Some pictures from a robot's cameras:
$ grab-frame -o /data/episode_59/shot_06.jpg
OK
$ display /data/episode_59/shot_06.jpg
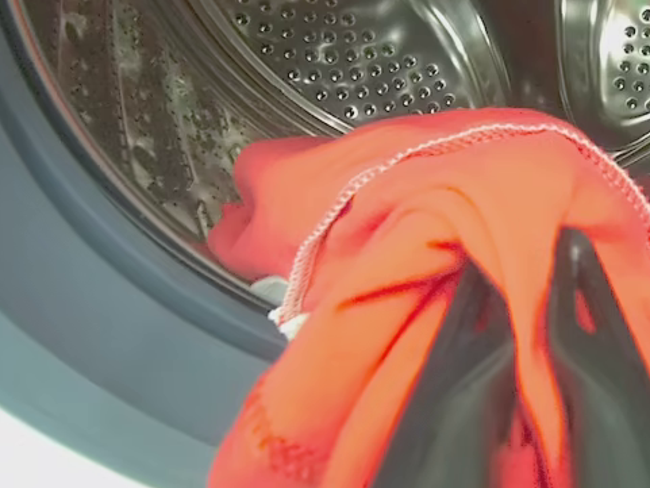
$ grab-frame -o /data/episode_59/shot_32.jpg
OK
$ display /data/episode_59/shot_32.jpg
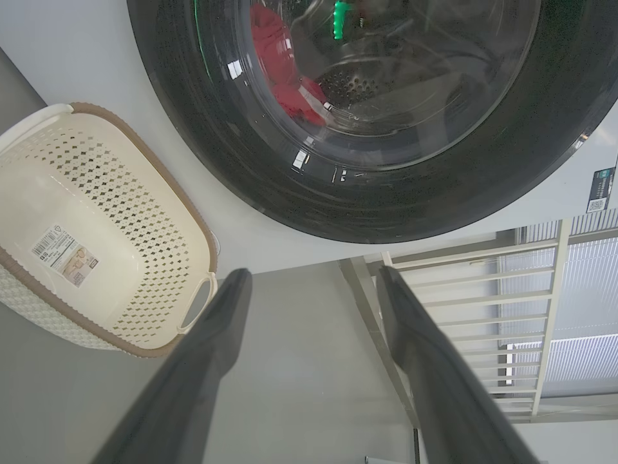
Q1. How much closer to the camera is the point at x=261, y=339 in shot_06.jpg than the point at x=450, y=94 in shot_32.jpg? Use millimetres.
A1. 98 mm

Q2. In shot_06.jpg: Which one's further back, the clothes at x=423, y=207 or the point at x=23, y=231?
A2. the point at x=23, y=231

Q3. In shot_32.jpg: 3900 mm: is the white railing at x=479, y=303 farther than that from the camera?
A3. no

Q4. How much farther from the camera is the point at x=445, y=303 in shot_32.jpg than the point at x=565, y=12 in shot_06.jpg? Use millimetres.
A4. 1413 mm

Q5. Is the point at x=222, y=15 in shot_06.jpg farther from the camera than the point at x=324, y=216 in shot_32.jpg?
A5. yes

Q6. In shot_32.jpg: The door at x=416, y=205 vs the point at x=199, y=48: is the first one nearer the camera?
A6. no

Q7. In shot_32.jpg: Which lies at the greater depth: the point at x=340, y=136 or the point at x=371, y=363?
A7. the point at x=371, y=363

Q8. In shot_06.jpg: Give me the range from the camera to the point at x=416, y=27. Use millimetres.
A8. 495 mm

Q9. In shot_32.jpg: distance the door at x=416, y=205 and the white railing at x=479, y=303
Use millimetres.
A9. 1689 mm

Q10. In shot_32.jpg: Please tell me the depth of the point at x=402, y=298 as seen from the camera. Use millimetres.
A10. 81 mm

